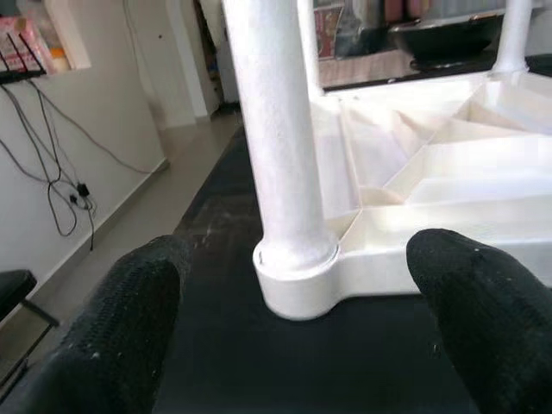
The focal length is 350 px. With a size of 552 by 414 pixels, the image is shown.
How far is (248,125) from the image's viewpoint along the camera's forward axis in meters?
0.172

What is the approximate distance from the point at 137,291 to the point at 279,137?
4.52 inches

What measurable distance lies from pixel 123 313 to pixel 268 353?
0.518ft

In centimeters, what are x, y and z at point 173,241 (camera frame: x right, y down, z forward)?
(-2.9, 0.9, 9.4)

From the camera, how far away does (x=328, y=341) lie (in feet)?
0.683

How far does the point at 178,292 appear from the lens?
0.293 ft

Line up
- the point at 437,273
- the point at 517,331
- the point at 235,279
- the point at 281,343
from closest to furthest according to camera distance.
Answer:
1. the point at 517,331
2. the point at 437,273
3. the point at 281,343
4. the point at 235,279

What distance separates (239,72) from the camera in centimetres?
16.0

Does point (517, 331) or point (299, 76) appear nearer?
point (517, 331)

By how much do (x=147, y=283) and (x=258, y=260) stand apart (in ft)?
0.471

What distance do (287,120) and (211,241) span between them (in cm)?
18.4

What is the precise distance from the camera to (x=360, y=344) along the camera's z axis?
0.665ft

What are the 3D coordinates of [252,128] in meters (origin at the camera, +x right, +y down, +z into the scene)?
(-0.014, -0.039, 0.170)

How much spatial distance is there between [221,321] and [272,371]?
5.3 centimetres

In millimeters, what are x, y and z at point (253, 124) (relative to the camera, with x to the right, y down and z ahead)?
(-13, -40, 169)

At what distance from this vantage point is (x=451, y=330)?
0.080 metres

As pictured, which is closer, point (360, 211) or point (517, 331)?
point (517, 331)

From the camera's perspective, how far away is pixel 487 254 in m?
0.075

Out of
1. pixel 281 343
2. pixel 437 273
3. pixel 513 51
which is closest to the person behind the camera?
pixel 437 273

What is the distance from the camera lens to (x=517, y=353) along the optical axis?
6.3cm

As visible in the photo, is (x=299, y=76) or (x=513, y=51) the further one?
(x=513, y=51)

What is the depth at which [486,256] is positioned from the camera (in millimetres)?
75

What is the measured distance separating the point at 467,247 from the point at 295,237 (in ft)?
0.398
